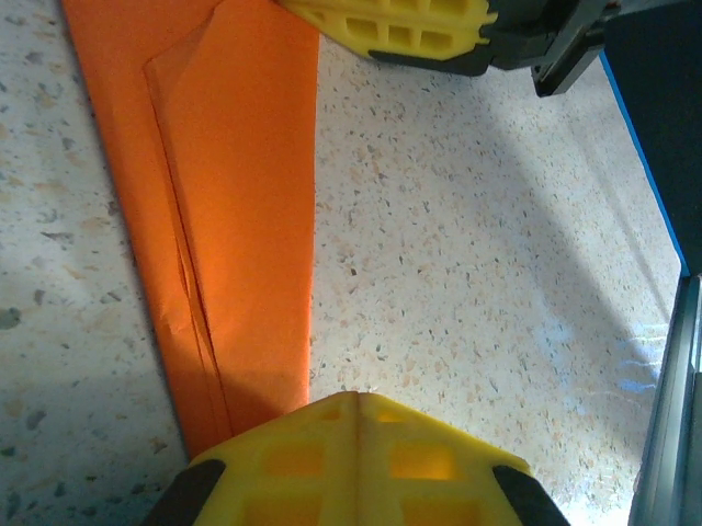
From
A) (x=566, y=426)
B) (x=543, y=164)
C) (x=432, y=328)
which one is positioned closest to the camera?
(x=432, y=328)

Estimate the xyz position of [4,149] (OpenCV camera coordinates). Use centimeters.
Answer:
(-5.9, -1.9, 7.1)

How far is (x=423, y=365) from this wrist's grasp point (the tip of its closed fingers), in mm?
43

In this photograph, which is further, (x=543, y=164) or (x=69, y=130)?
(x=543, y=164)

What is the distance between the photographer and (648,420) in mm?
261

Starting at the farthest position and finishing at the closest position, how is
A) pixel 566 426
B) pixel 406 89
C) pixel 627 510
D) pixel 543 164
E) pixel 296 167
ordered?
1. pixel 543 164
2. pixel 627 510
3. pixel 566 426
4. pixel 406 89
5. pixel 296 167

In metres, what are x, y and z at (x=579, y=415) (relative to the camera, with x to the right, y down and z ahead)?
(0.106, 0.071, 0.196)

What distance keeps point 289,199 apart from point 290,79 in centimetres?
3.5

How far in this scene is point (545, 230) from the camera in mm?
224

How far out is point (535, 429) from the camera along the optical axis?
0.167 m

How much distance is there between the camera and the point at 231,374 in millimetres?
86

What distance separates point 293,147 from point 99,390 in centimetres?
6.9

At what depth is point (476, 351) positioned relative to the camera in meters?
0.152

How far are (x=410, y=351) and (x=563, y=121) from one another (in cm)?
24.6

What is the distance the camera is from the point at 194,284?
0.278 feet

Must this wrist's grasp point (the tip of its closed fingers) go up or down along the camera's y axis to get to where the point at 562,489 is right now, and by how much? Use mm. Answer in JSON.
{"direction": "down", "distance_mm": 56}

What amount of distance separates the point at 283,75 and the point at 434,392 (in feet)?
0.333

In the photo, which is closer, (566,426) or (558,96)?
(566,426)

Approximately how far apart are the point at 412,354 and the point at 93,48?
0.355 ft

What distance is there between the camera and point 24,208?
0.234ft

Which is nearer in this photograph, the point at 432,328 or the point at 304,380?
the point at 304,380

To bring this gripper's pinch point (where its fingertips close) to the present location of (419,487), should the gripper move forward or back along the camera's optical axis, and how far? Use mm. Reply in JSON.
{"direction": "back", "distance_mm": 35}

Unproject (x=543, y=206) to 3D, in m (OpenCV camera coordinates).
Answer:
(0.104, -0.030, 0.230)

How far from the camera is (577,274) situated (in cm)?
24.0

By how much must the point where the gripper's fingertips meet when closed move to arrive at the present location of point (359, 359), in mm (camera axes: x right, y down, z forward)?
(1, -8, 21)

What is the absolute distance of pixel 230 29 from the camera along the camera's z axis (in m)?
0.104

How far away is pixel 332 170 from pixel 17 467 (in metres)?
0.095
